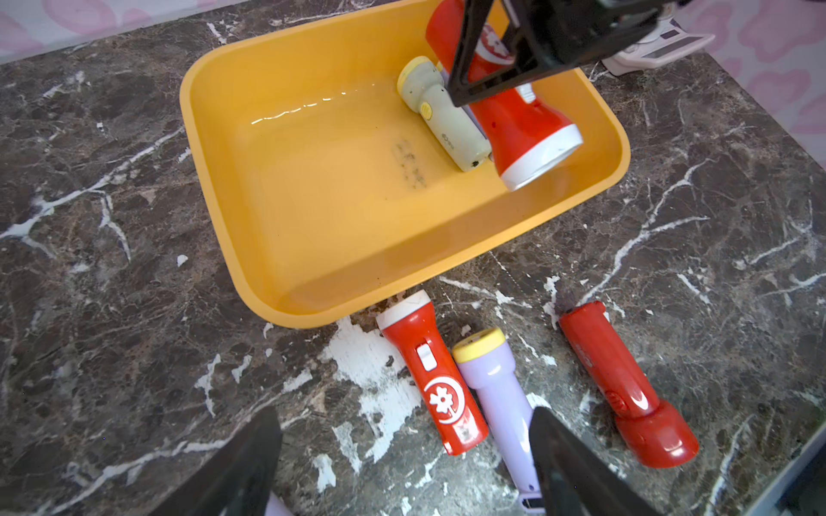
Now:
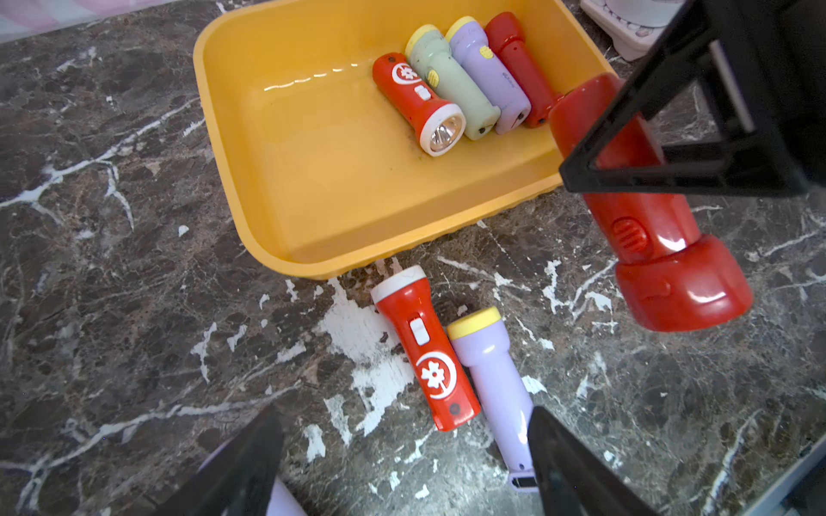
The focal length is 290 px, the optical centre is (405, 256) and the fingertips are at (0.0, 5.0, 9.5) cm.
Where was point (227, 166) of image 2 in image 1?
[218, 208]
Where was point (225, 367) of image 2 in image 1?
[231, 399]
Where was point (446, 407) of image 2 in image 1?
[455, 432]
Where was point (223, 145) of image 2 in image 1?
[213, 185]
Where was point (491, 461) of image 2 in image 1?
[500, 481]
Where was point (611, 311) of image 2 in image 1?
[609, 324]
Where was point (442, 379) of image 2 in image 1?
[450, 404]
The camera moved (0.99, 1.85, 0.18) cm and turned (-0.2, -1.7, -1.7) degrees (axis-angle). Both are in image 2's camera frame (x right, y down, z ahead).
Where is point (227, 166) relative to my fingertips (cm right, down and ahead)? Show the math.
Match in image 1: (218, 208)
Lens distortion: small, but non-square pixels can throw off triangulation
Depth ≈ 21.0 cm
Right of the camera ≈ -12.9 cm
Down from the camera ≈ -6.1 cm
From the fingertips = (right, down, depth) - fingertips = (-12.9, -6.1, 21.0) - (0.0, 5.0, 9.5) = (-12.9, -11.1, 11.5) cm
Between the fingers? no
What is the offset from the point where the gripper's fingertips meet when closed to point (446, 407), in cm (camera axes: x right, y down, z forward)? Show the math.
Match in image 1: (455, 432)
Lens distortion: small, but non-square pixels can throw off triangulation
Depth ≈ 21.2 cm
Right of the camera ≈ 3.0 cm
Down from the camera ≈ 10.4 cm
From the fingertips = (right, down, depth) - fingertips = (3.0, 10.4, 21.2) - (0.0, 5.0, 9.5) = (3.0, 5.4, 11.7) cm
Between the fingers? no
